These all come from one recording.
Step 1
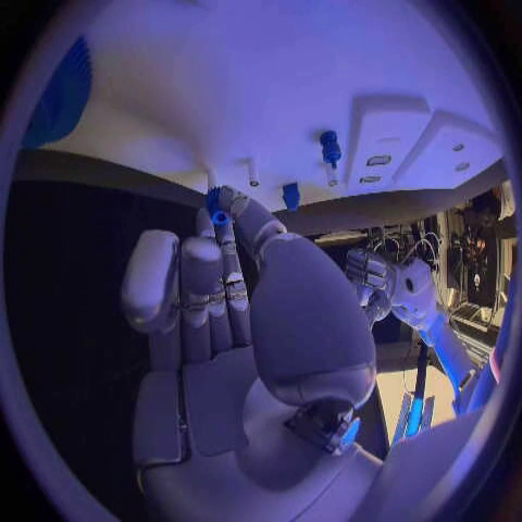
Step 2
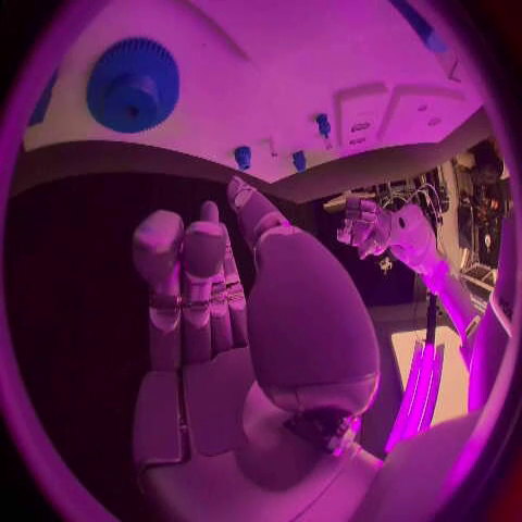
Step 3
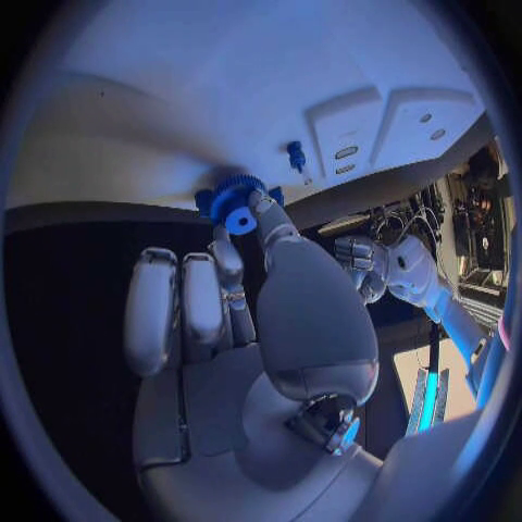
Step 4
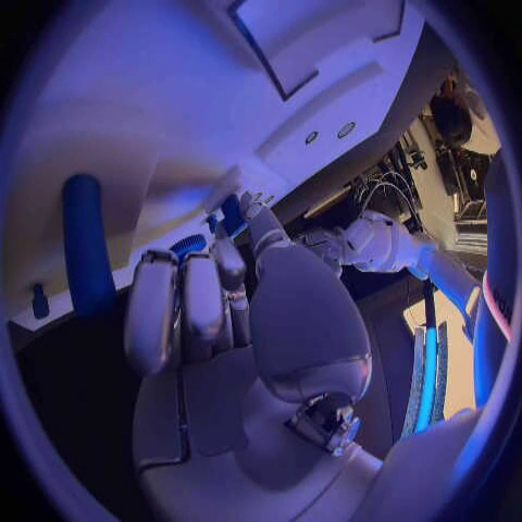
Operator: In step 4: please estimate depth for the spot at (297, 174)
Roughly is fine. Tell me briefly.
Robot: That's 0.18 meters.
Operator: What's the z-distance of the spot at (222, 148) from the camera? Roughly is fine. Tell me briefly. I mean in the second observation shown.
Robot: Close to 0.16 meters.
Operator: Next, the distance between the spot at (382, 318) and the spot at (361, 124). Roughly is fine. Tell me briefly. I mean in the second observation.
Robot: Best guess: 2.82 meters.
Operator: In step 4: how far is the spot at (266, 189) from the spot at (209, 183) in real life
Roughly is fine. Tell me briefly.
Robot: About 0.08 meters, straight-line.
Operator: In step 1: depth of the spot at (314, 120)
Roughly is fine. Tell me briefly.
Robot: Looks like 0.07 meters.
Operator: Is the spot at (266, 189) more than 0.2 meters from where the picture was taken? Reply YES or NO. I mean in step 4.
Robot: NO.
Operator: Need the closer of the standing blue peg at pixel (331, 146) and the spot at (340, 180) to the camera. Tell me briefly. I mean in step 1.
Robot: Going with the standing blue peg at pixel (331, 146).
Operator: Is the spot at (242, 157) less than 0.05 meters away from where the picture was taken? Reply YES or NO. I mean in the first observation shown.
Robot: NO.
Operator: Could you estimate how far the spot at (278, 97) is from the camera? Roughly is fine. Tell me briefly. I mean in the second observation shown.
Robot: Around 0.10 meters.
